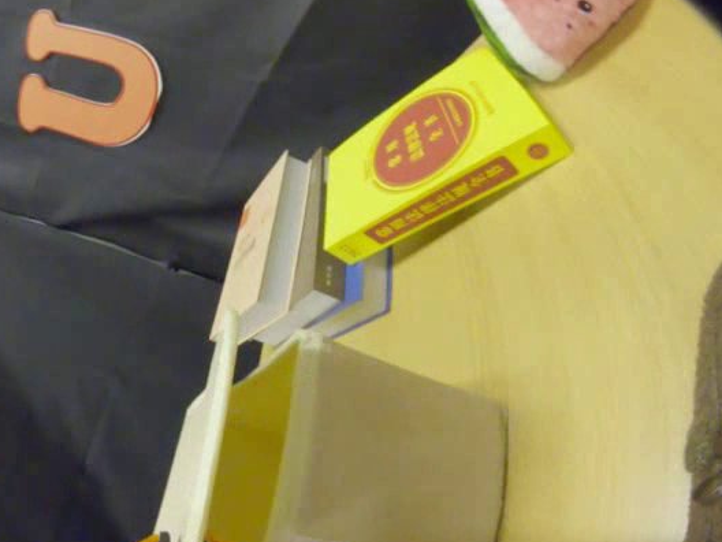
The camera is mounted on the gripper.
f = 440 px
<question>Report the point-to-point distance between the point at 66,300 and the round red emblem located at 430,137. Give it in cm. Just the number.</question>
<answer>92.4</answer>
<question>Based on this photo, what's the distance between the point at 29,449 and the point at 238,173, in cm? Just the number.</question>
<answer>86.6</answer>
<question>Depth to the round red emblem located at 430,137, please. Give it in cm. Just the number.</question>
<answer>42.8</answer>
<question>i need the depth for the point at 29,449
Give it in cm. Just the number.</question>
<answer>71.4</answer>
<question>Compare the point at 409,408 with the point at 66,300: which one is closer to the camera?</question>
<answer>point at 409,408</answer>
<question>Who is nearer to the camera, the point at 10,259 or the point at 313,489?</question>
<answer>point at 313,489</answer>
